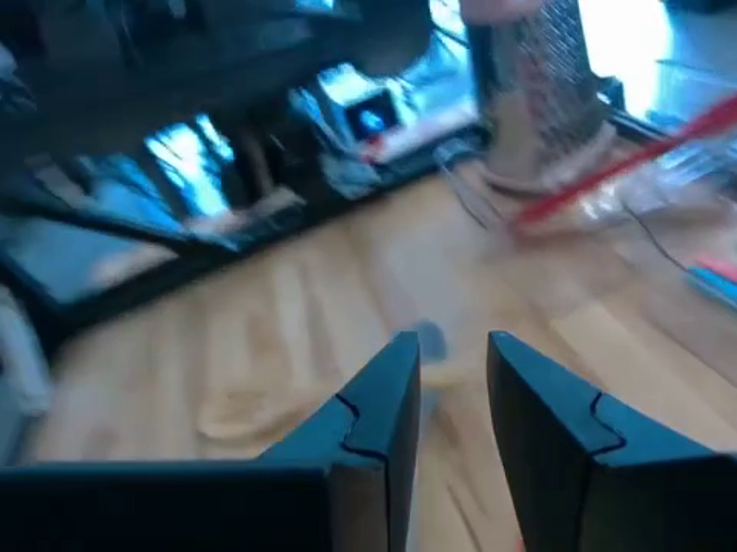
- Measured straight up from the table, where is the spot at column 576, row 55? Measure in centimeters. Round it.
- about 13 cm
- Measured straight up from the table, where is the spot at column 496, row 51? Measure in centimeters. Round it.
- about 16 cm
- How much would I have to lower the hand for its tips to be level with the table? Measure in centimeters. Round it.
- about 23 cm
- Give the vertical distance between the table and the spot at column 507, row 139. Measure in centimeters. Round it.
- about 7 cm
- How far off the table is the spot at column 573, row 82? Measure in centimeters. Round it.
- about 11 cm
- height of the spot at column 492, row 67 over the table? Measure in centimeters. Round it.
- about 15 cm
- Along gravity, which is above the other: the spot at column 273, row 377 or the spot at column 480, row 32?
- the spot at column 480, row 32
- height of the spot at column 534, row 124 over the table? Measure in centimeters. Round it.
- about 9 cm
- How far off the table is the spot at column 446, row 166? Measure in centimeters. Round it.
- about 0 cm
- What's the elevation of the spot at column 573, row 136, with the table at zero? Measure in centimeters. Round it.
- about 5 cm
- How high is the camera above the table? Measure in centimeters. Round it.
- about 32 cm
